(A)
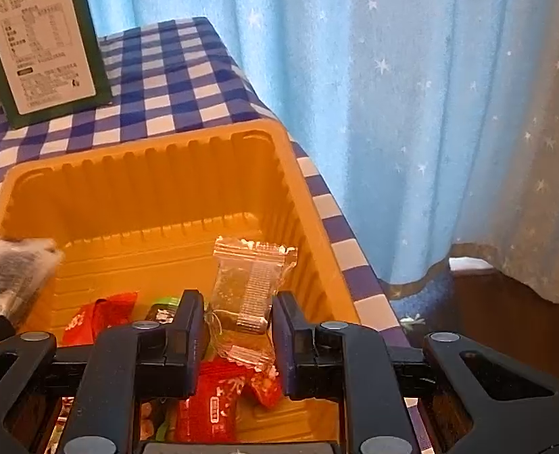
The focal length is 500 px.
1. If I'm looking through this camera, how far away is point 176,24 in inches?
29.1 in.
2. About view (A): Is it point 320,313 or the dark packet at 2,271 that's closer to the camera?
The dark packet at 2,271.
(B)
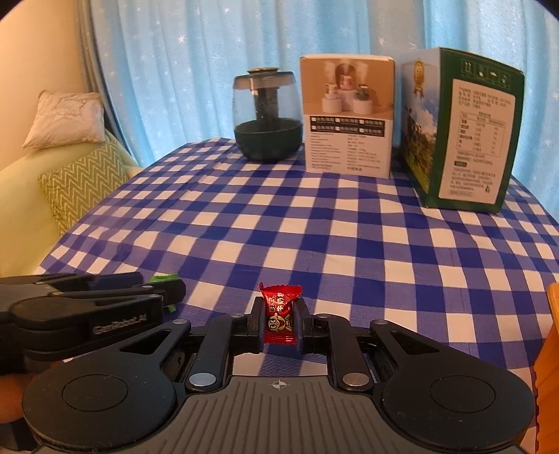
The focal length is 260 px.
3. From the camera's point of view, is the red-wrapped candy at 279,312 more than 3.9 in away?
Yes.
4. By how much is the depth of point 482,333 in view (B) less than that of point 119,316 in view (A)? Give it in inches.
6.0 in.
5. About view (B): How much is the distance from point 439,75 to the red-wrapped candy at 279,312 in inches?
11.1 in.
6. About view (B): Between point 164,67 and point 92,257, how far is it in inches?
35.4 in.
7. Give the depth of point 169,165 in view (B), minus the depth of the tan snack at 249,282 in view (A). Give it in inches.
14.2 in.
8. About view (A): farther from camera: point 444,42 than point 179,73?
Yes.
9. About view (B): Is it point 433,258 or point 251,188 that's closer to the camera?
Point 433,258.
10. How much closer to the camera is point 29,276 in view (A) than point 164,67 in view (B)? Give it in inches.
23.9 in.
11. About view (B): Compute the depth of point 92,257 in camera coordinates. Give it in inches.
11.2 in.
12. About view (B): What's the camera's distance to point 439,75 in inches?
7.8 in.
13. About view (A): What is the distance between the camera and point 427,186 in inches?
39.6 in.
